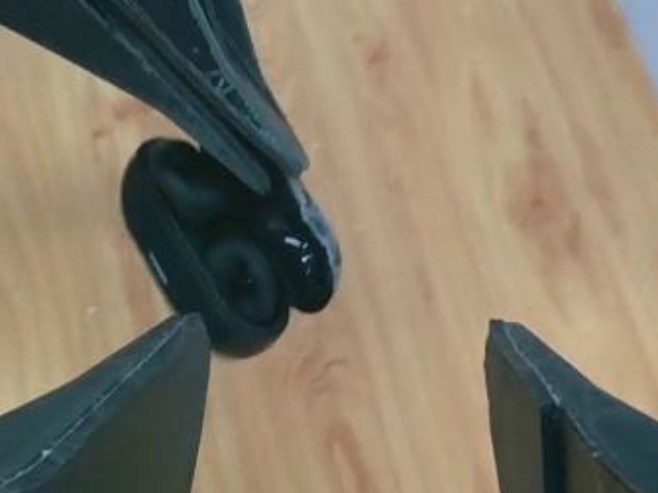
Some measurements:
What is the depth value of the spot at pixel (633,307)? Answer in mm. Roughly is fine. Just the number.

587

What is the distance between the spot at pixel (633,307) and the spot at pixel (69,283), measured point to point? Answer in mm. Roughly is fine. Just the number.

377

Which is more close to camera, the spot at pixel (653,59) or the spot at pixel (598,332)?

spot at pixel (598,332)

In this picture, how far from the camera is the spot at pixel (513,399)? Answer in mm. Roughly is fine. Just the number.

130

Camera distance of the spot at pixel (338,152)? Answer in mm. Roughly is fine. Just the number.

576

